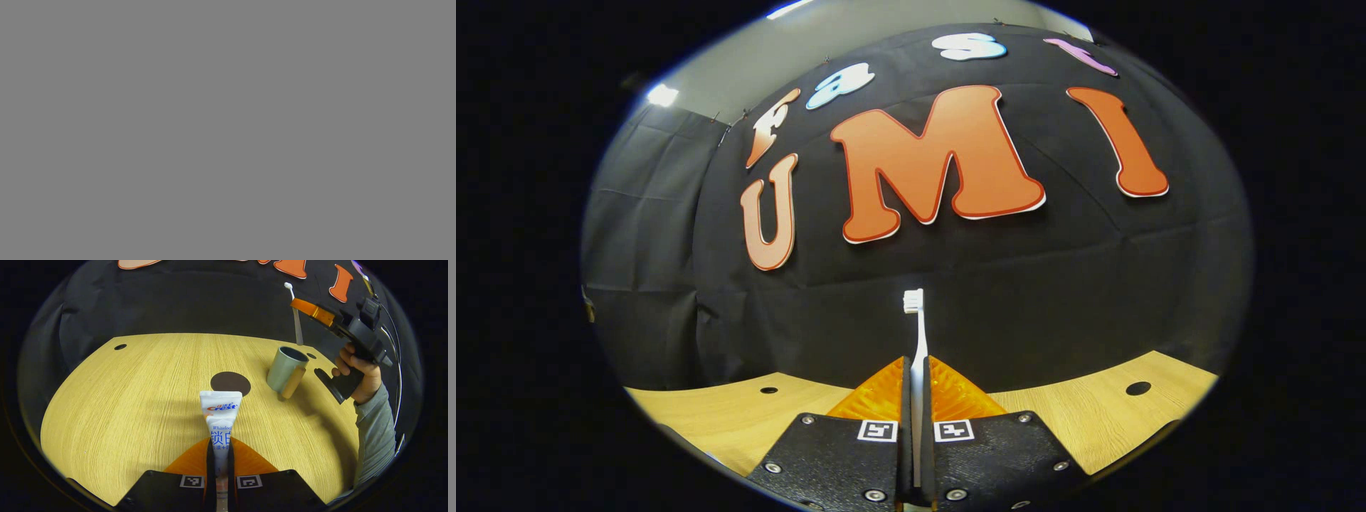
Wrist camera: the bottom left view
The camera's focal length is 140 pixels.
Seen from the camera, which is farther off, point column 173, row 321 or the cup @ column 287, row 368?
point column 173, row 321
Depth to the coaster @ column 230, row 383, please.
31.6 centimeters
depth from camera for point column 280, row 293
44.4 centimeters
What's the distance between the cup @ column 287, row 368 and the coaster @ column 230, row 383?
13.6 centimeters
